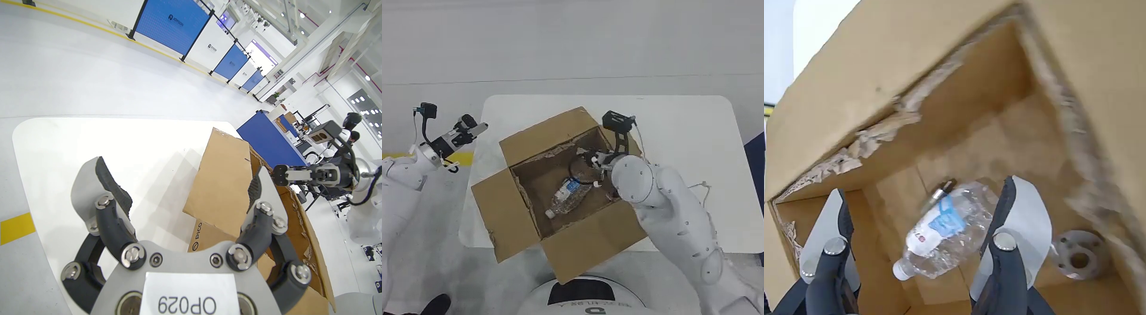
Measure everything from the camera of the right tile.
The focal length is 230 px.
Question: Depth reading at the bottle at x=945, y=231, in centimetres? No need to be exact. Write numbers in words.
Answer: Twenty-six centimetres.

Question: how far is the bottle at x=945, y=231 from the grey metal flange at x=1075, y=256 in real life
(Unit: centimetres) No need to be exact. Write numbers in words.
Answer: Fifteen centimetres.

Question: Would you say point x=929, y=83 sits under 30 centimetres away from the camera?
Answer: Yes.

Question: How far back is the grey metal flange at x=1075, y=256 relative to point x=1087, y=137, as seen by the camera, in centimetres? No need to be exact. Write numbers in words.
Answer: Twelve centimetres.

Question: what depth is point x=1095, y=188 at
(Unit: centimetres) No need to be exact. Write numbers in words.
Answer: Thirteen centimetres.

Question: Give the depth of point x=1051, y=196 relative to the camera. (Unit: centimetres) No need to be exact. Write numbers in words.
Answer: Twenty-eight centimetres.

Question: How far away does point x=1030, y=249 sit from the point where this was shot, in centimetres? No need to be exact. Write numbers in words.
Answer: Eight centimetres.

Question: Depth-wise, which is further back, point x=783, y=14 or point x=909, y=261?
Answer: Point x=783, y=14.

